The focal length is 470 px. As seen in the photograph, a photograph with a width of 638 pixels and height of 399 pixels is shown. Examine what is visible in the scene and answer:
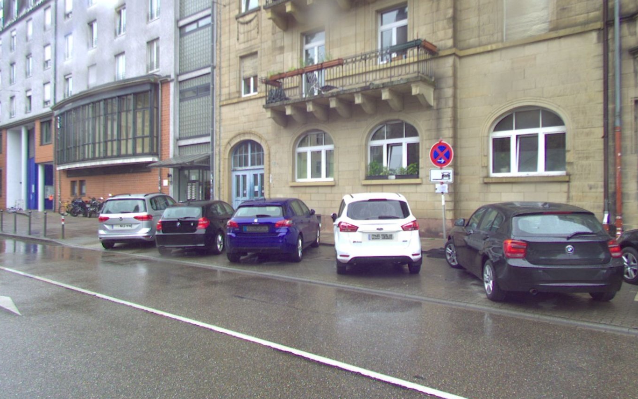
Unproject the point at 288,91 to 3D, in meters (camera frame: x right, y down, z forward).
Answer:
(-1.19, -4.02, 17.80)

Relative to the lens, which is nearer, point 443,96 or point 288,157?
point 443,96

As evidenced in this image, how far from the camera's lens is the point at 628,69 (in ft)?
37.5

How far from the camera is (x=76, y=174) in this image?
30539 millimetres

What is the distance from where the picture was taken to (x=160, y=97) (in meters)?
24.0

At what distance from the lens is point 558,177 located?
12335 mm

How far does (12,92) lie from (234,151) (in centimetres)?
2907

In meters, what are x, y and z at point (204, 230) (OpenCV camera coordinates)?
(-2.93, 0.76, 11.84)

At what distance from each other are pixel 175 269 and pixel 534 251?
26.9ft

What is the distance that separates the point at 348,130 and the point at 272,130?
11.9ft

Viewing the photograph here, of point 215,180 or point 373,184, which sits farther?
point 215,180

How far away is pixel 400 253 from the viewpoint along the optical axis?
870 cm

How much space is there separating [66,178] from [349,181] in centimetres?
2404

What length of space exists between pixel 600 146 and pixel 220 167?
1470 centimetres

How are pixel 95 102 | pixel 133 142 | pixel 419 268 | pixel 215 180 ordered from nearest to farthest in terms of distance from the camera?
pixel 419 268 < pixel 215 180 < pixel 133 142 < pixel 95 102

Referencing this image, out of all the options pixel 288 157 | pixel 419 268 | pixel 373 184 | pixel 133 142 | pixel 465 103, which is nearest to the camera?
pixel 419 268

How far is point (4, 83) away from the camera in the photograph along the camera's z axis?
39469mm

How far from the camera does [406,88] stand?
1396 cm

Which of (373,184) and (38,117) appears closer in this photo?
(373,184)

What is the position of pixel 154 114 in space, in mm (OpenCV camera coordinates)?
(-8867, -4470, 24701)

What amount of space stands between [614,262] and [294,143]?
12.8m

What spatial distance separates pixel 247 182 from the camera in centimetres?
2210

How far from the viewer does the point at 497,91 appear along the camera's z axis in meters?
13.3
